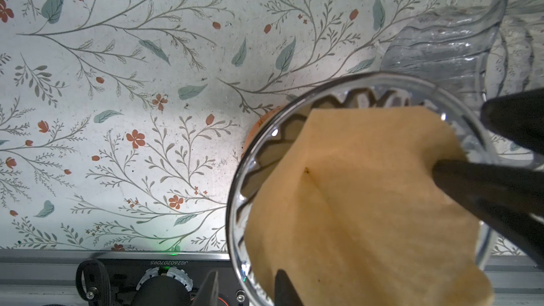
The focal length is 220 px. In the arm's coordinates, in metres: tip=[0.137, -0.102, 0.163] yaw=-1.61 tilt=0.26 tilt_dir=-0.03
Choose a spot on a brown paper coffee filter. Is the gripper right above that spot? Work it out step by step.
Brown paper coffee filter: at (391, 230)
Spot straight below the gripper: (243, 176)
Gap right in the image ≈ 0.075 m
Gap up in the image ≈ 0.014 m, after correcting for the viewing angle (in raw pixels, the point is below the landing spot)
Image right, in the arm's axes = (cos(yaw), sin(yaw)) = (cos(-1.61), sin(-1.61)) = (-0.039, -0.999)
Image up, in the arm's axes = (-sin(yaw), cos(yaw)) = (0.999, -0.039)
Move = gap right * image right + gap up * image up = 0.075 * (-0.039, -0.999) + 0.014 * (0.999, -0.039) = (0.011, -0.075) m
New position = tip + move = (0.137, -0.102) + (0.011, -0.075) = (0.148, -0.177) m
Distance to move = sqrt(0.011^2 + (-0.075)^2) = 0.076 m
Lined up (within 0.02 m)? 0.076 >= 0.02, so no
